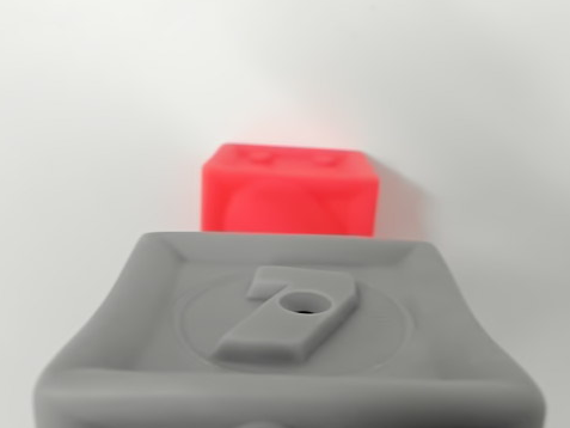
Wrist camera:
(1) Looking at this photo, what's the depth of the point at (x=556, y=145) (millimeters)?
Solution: 227 millimeters.
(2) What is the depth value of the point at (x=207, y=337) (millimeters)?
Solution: 80 millimeters.
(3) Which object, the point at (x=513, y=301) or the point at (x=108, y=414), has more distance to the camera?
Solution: The point at (x=513, y=301).
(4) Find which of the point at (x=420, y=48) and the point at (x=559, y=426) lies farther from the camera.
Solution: The point at (x=559, y=426).
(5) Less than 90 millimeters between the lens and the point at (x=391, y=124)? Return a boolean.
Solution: False
